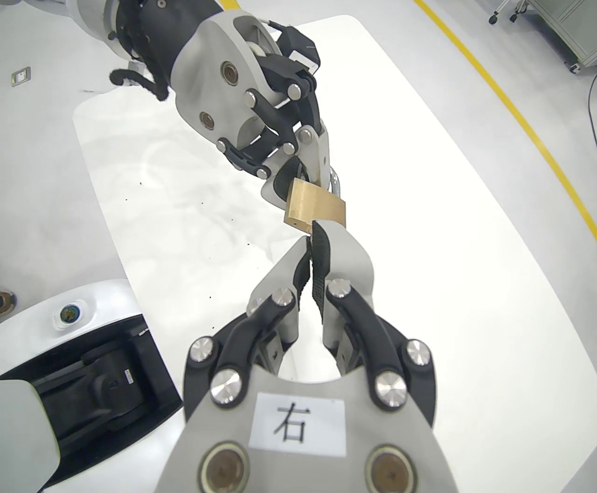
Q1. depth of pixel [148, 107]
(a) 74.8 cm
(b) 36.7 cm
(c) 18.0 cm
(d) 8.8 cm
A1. (b)

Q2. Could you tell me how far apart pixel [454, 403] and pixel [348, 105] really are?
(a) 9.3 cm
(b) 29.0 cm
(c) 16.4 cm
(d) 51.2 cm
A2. (d)

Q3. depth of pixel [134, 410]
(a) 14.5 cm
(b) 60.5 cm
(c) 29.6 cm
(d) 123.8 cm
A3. (b)

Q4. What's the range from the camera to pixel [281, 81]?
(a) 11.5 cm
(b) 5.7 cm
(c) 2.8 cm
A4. (a)

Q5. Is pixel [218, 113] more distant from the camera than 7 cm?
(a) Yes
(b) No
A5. (a)

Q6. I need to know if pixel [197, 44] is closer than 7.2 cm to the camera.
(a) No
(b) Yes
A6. (a)

